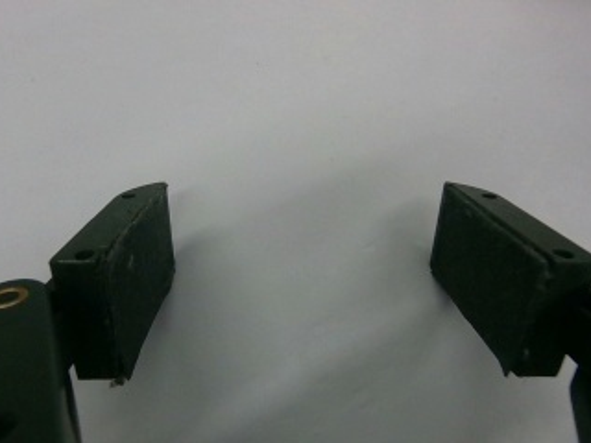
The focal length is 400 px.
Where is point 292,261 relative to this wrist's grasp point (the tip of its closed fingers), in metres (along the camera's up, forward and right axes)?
(-0.012, 0.031, -0.006)

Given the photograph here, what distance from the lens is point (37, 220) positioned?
5.48 inches

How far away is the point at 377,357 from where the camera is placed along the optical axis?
0.135m

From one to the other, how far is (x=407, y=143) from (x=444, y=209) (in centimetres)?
5.0

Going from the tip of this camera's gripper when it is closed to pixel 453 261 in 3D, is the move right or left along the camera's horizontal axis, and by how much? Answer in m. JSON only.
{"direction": "right", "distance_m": 0.038}

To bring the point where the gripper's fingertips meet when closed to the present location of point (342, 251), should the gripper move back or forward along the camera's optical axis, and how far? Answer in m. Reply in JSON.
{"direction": "forward", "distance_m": 0.033}

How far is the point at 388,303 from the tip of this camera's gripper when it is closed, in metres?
0.048

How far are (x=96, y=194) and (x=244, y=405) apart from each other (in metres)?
0.091

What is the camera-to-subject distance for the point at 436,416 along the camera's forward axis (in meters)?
0.131

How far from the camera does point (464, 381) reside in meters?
0.135

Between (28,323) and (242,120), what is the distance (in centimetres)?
11.2

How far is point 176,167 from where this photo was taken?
150 millimetres

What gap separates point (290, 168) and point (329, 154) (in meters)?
0.017

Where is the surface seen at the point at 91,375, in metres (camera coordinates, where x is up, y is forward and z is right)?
(-0.031, 0.077, -0.041)

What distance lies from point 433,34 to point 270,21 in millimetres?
72

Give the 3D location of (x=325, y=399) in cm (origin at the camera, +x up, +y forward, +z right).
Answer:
(-5.8, 13.0, 1.0)

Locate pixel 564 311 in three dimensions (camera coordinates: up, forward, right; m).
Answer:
(-0.017, 0.079, 0.052)

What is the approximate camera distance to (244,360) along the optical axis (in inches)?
5.17

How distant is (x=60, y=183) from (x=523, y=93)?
0.190 m

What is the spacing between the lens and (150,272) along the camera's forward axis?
3.76 inches

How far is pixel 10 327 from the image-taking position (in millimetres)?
62

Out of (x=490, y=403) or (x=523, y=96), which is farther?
(x=523, y=96)

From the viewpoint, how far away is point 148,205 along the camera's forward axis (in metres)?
0.095

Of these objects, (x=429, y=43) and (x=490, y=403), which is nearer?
(x=490, y=403)

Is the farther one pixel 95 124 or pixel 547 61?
pixel 547 61
